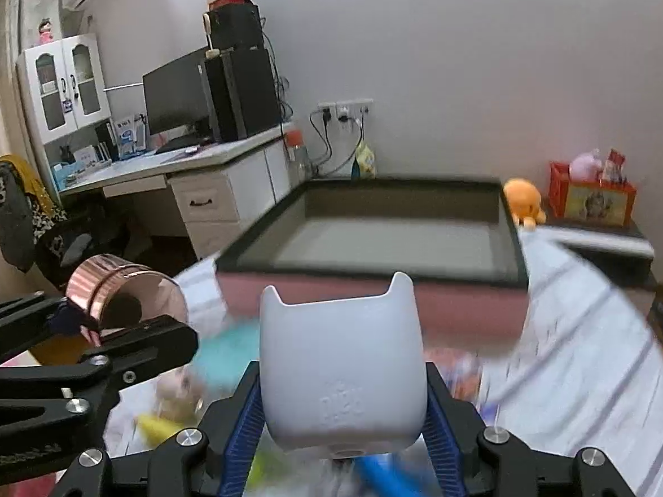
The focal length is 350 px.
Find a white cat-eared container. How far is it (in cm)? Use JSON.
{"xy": [341, 366], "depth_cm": 9.0}
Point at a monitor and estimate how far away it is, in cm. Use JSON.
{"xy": [172, 88], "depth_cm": 137.7}
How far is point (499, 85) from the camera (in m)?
1.053
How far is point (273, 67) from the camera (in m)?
1.305
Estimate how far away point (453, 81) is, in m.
1.114
